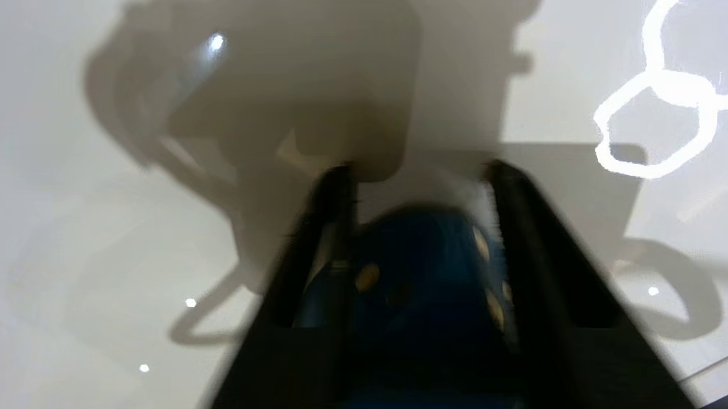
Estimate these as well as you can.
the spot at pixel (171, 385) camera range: 199 mm
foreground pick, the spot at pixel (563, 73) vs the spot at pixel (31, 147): The spot at pixel (563, 73)
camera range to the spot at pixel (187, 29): 116 mm
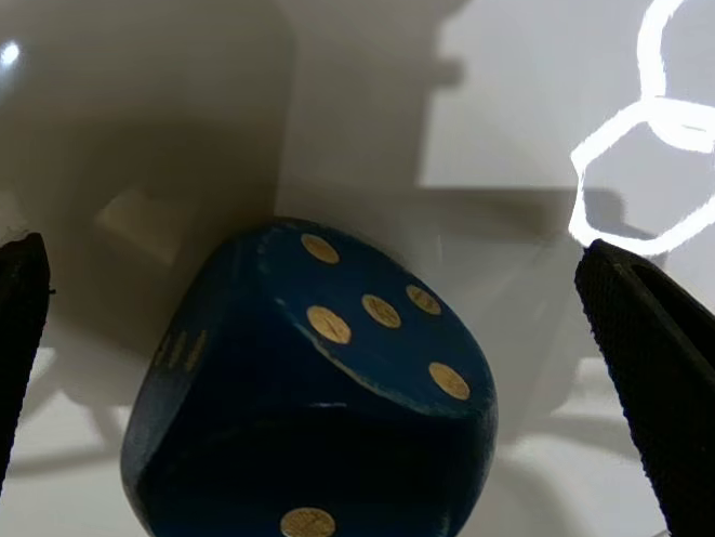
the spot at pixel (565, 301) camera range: 158 mm
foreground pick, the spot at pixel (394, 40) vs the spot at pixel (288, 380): The spot at pixel (288, 380)
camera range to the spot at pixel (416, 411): 104 mm
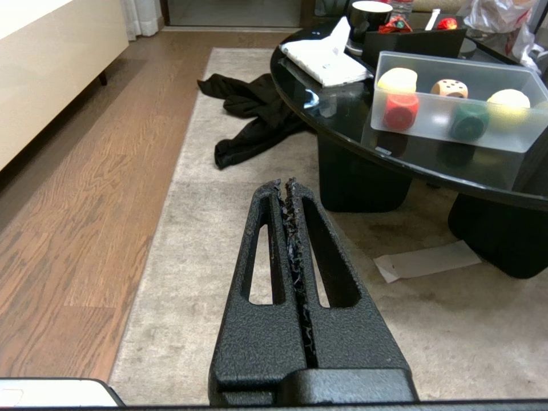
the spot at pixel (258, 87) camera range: 1519 mm
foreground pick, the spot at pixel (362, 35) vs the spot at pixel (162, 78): The spot at pixel (362, 35)
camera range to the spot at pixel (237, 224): 1049 mm
